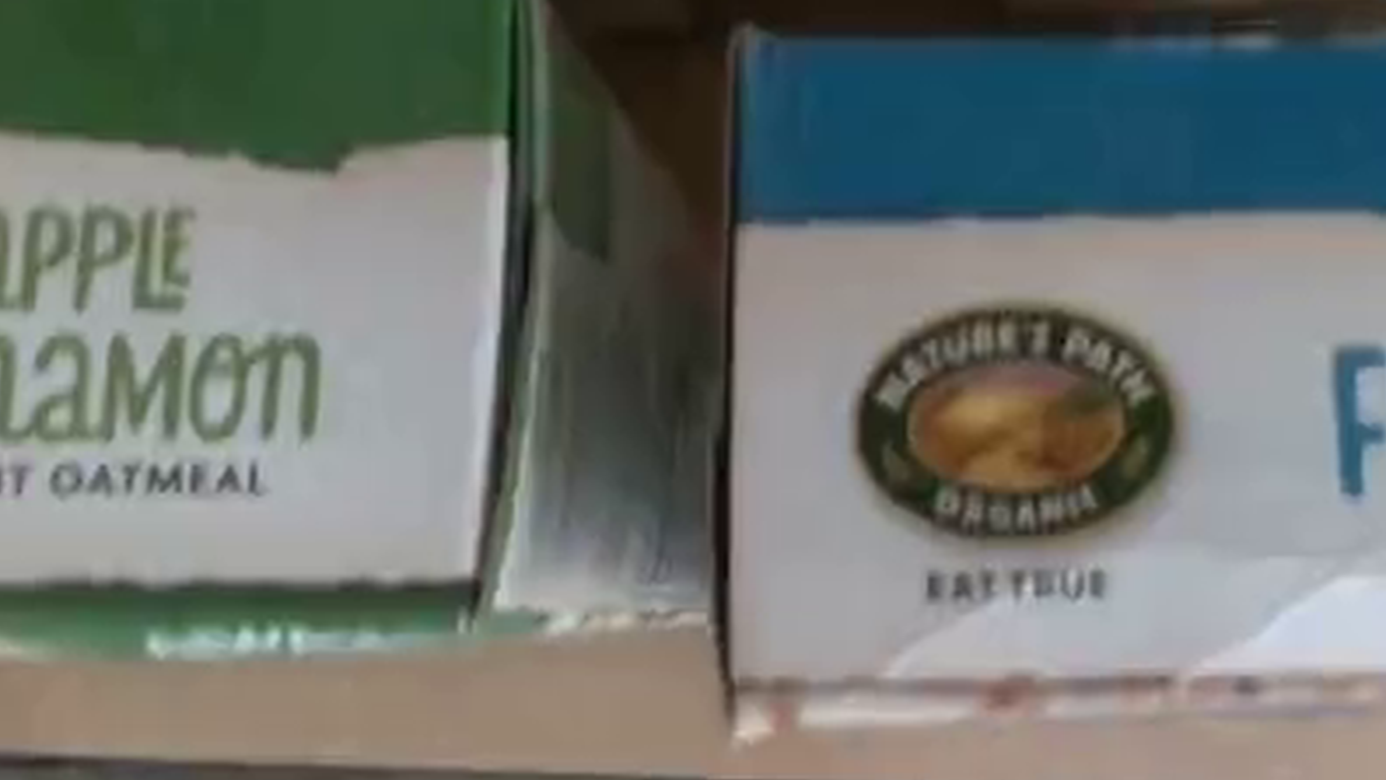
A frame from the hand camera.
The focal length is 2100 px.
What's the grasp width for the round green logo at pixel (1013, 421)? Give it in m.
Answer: I'd put it at 0.029 meters.
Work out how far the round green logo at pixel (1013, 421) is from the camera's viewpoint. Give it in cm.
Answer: Its depth is about 19.4 centimeters.
